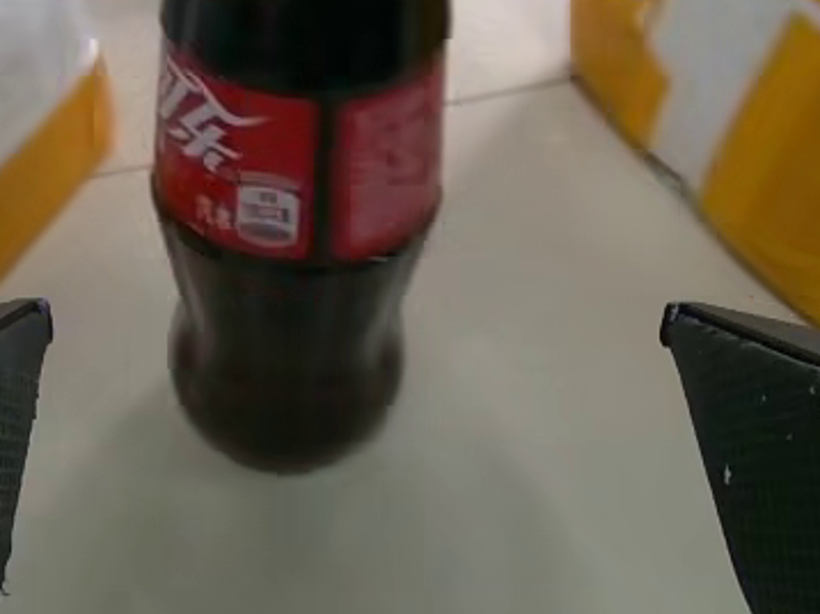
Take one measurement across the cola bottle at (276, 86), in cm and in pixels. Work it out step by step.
Physical size ≈ 4.6 cm
Edges: (161, 80), (443, 96)
Size in the image = √((443 - 161)² + (96 - 80)²) = 282 px
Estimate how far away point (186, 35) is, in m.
0.139
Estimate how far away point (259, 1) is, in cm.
12.9
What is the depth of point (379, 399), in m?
0.206
